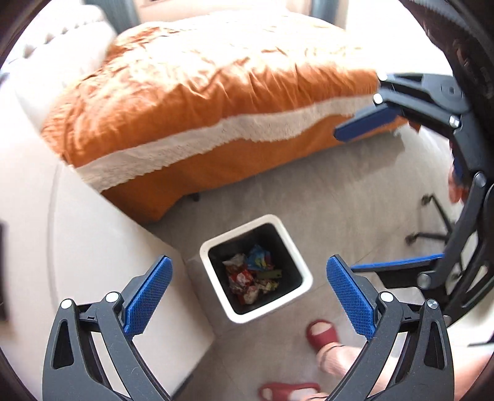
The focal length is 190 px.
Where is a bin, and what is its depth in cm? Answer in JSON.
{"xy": [266, 231], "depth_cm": 52.4}
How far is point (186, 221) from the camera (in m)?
0.77
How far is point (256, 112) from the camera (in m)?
0.41
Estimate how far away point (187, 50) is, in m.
0.48
